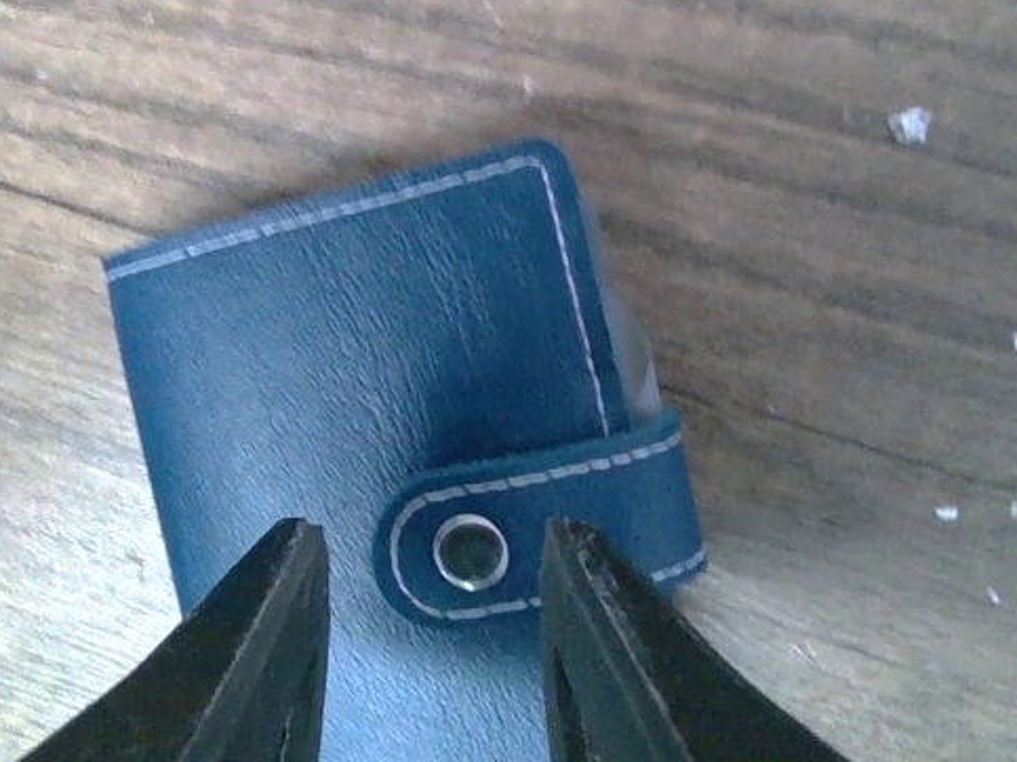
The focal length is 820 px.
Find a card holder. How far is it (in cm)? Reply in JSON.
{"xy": [399, 363], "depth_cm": 11.5}
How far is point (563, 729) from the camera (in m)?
0.088
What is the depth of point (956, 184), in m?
0.120
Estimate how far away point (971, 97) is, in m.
0.119
